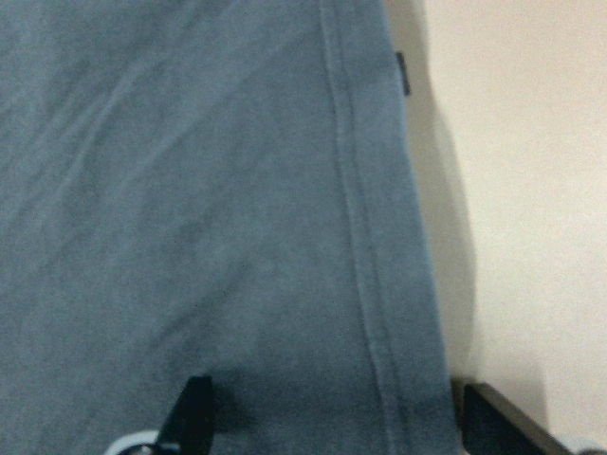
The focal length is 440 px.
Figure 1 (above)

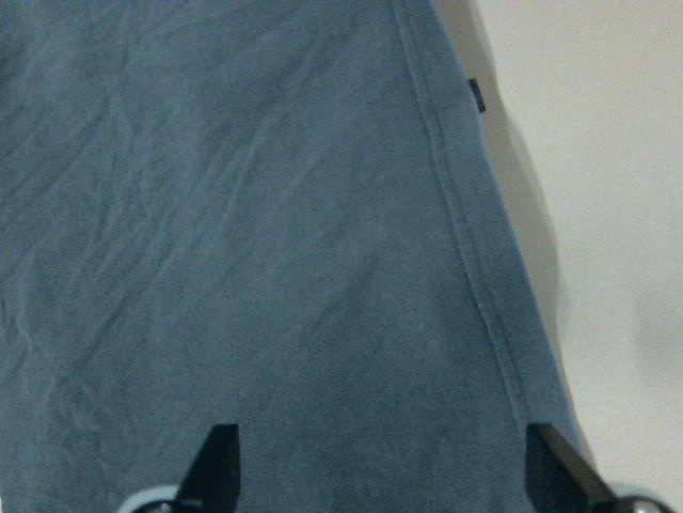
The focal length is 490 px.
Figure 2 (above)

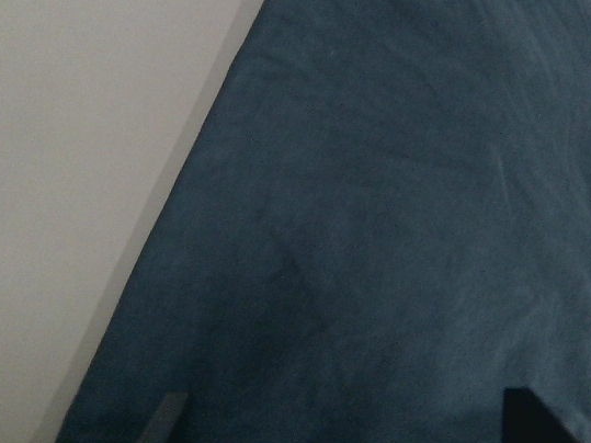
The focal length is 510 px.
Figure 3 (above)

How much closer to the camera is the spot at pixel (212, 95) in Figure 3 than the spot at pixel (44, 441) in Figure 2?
56 millimetres

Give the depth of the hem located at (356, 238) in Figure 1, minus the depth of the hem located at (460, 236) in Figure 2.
-81 millimetres

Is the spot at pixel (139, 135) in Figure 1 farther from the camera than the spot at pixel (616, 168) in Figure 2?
no

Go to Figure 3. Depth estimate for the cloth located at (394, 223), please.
around 263 millimetres

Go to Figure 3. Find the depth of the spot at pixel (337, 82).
around 261 millimetres

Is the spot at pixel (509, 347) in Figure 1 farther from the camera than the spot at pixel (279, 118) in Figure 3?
no

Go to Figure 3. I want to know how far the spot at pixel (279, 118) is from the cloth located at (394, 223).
around 80 millimetres

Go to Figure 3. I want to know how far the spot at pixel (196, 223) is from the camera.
around 215 millimetres

